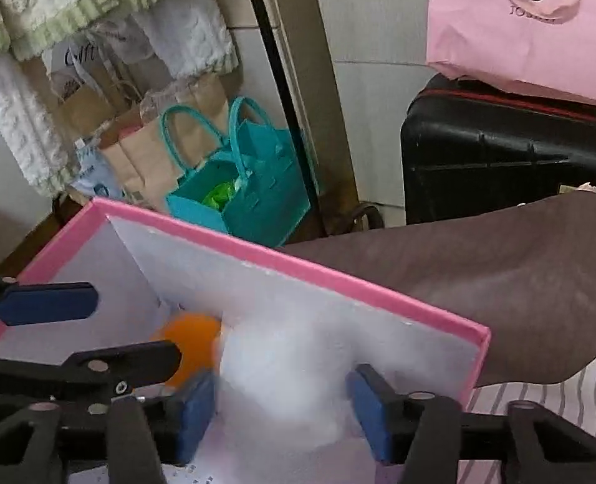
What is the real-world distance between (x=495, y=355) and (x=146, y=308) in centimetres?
22.1

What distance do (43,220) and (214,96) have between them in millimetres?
830

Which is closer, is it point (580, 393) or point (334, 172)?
point (580, 393)

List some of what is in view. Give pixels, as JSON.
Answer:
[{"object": "white mesh bath puff", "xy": [285, 381]}]

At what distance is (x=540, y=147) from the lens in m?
0.568

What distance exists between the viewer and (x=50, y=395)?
122mm

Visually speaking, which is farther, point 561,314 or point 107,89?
point 107,89

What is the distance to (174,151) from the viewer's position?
38.06 inches

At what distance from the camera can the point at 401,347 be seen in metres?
0.164

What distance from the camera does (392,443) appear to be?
0.091 m

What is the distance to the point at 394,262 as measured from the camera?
0.327 metres

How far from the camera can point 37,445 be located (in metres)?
0.067

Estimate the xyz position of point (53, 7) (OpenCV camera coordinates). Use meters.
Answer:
(-0.426, -0.427, 0.667)

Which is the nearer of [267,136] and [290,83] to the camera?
[267,136]

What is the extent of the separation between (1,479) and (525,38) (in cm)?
68.1

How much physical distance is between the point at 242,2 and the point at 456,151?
0.646 meters

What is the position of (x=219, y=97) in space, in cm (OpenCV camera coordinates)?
(-18.3, -34.6, 106.1)

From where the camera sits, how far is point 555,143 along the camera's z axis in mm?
559
